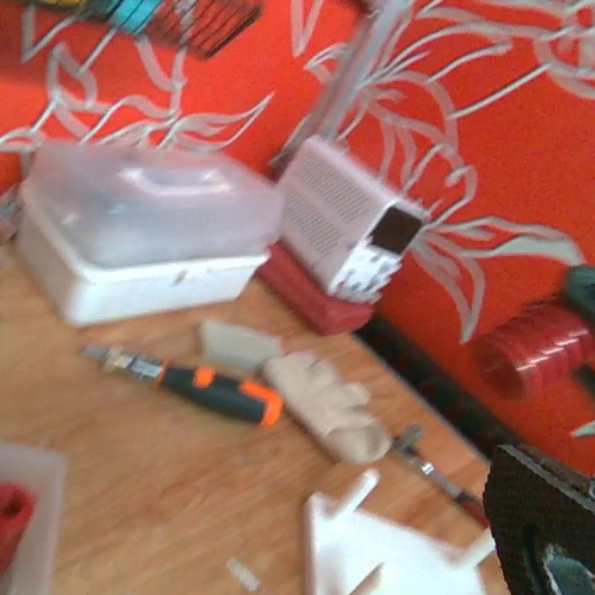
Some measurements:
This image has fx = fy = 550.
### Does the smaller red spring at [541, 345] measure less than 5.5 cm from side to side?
yes

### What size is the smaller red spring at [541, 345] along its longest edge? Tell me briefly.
Around 4.2 cm, longest side.

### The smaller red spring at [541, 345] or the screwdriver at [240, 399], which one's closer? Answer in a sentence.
The smaller red spring is the nearer one.

